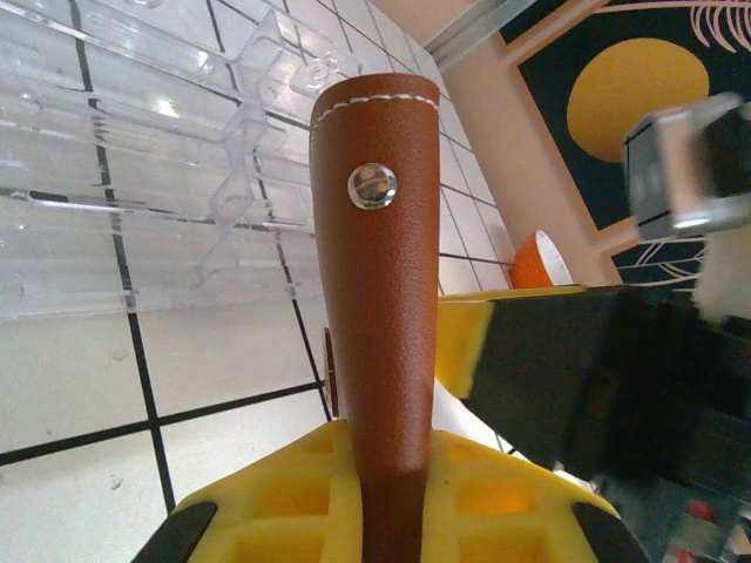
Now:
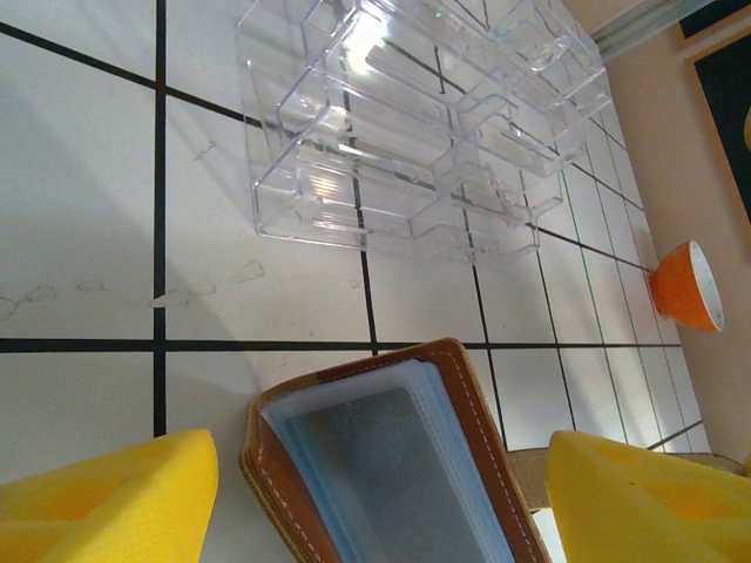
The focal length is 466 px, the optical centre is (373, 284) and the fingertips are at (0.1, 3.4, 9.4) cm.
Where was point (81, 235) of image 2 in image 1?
out of view
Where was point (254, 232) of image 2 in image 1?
out of view
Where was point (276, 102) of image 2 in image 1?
out of view
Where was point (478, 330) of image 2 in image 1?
[306, 369]
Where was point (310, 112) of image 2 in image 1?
[22, 173]
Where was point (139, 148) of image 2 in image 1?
out of view
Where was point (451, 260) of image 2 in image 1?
[261, 300]
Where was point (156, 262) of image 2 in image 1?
out of view
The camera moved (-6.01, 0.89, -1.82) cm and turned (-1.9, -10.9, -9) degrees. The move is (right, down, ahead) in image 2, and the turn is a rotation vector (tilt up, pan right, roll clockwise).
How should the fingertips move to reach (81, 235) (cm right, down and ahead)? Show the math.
In image 1: out of view, so can't triangulate
Depth by eye ≈ 14.5 cm
Right of the camera = (x - centre x) × depth / focal length = (81 - 373) × 14.5 / 466 = -9.1 cm
Down from the camera = (y - centre y) × depth / focal length = (235 - 284) × 14.5 / 466 = -1.5 cm
Offset = (right, down, depth) - fingertips = (-9.1, -1.5, 14.5) - (0.1, 3.4, 9.4) = (-9.2, -4.9, 5.1) cm
Would the fingertips close on that exact spot? no
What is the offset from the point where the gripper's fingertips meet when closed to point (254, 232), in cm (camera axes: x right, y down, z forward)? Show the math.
In image 1: out of view, so can't triangulate
Depth by eye ≈ 19.0 cm
Right of the camera = (x - centre x) × depth / focal length = (254 - 373) × 19.0 / 466 = -4.9 cm
Down from the camera = (y - centre y) × depth / focal length = (232 - 284) × 19.0 / 466 = -2.1 cm
Offset = (right, down, depth) - fingertips = (-4.9, -2.1, 19.0) - (0.1, 3.4, 9.4) = (-5.0, -5.5, 9.6) cm
Would the fingertips close on that exact spot? no
